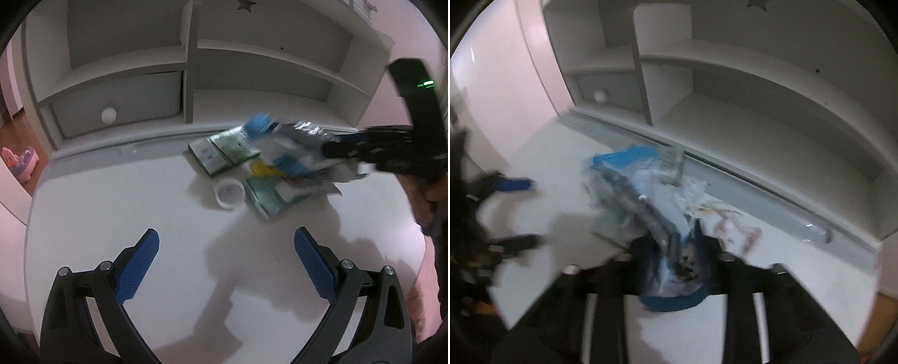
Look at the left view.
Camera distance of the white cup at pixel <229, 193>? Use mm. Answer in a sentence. In camera coordinates, the white cup at pixel <229, 193> has a depth of 199 millimetres.
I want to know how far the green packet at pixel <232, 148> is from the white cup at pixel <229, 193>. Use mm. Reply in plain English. Straight-line distance, the green packet at pixel <232, 148> to the white cup at pixel <229, 193>: 68 millimetres.
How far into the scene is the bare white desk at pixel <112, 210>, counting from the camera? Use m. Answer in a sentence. Measured from the camera, the bare white desk at pixel <112, 210> is 0.161 metres away.
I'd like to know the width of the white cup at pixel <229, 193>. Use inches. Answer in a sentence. The real width of the white cup at pixel <229, 193> is roughly 1.4 inches.
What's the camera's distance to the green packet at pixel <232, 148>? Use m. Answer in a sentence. The z-distance from the camera to the green packet at pixel <232, 148> is 0.232 metres.
